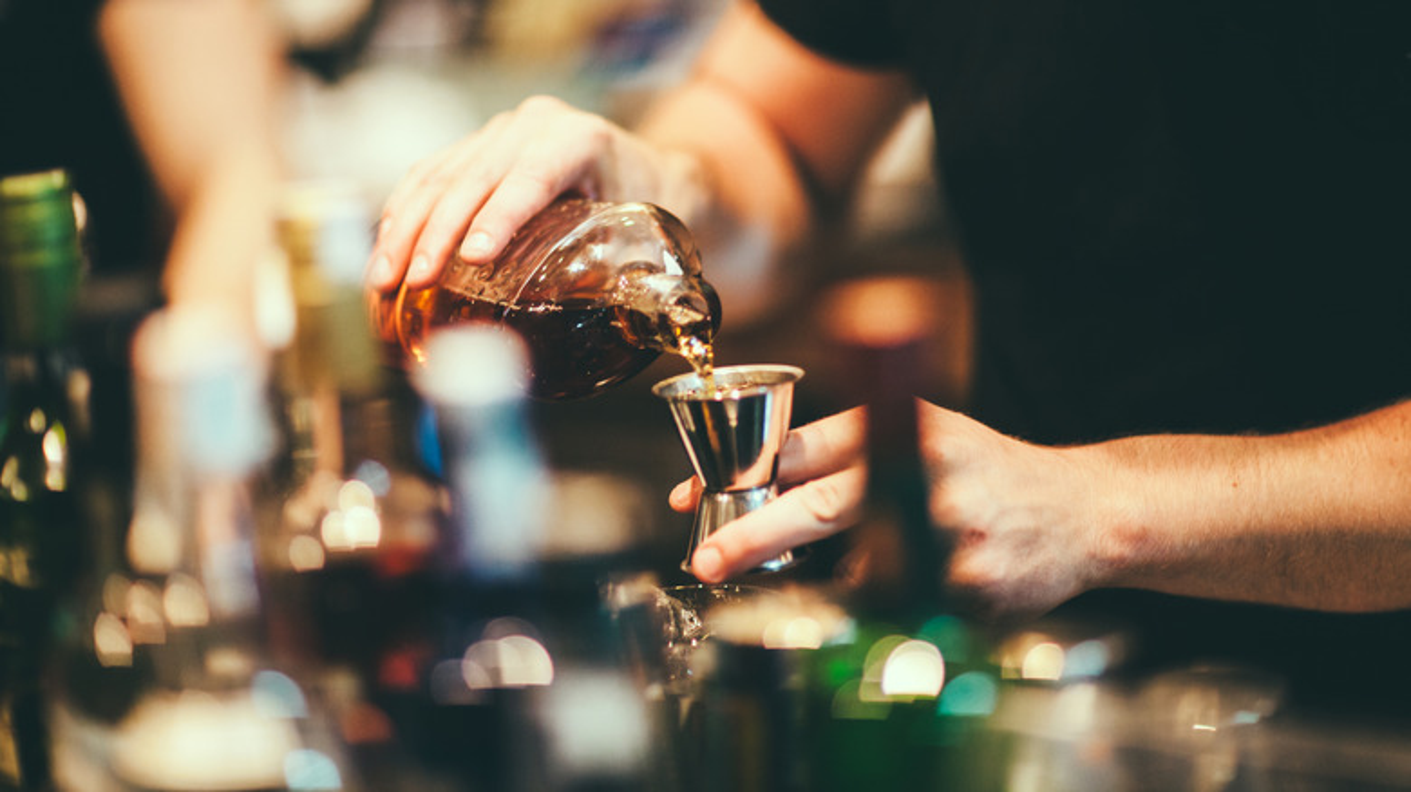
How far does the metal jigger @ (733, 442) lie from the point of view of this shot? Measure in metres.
roughly 0.705 metres

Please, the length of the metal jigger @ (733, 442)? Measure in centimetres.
roughly 8.3 centimetres

